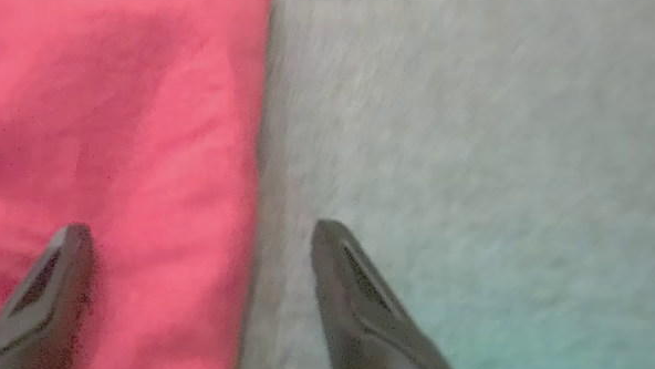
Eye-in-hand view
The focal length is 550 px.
> What's the as-the-crow-flies distance from the spot at pixel (609,133) to the spot at pixel (579,38), in mm? Tell me briefly.
About 30 millimetres apart.
> What's the depth of the spot at pixel (0,3) in this frame, in mm? Tell me briefly.
110 millimetres from the camera.
> In this image, is the spot at pixel (609,133) over 300 millimetres away from the camera?
no
